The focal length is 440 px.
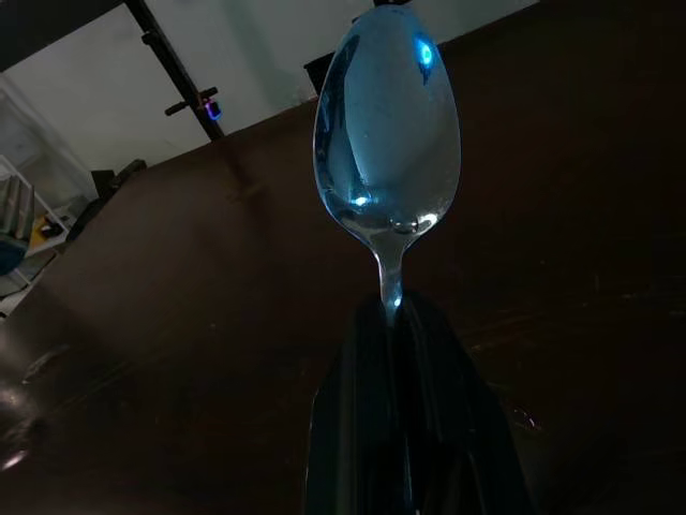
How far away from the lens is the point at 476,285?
0.751 ft

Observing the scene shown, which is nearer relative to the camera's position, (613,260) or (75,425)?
(613,260)

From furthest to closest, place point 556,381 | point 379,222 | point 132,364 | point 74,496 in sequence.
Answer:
point 132,364, point 74,496, point 556,381, point 379,222

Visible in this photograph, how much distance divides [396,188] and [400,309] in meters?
0.036

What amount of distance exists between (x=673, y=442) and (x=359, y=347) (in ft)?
0.429

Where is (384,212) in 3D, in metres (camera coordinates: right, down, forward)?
(0.012, -0.010, 0.118)

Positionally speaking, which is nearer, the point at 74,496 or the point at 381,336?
the point at 381,336

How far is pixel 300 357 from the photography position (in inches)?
9.57

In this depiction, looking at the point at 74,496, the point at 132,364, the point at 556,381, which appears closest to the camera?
the point at 556,381

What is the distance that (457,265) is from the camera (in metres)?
0.246

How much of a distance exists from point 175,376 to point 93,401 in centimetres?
7.0

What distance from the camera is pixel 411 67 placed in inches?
4.67

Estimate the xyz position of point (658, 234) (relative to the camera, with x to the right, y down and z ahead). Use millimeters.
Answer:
(157, -8, 211)

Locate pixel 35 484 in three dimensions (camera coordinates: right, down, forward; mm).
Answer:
(-184, 141, 258)

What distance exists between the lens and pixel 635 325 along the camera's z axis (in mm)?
180

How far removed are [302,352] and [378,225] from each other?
0.146 m

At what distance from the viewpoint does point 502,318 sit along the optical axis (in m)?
0.207

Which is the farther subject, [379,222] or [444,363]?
[379,222]

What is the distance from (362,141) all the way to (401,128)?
1.1cm

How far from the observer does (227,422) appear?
230 mm

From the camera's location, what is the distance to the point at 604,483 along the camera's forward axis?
0.140 meters

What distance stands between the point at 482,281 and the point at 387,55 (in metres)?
0.145

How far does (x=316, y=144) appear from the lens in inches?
4.96
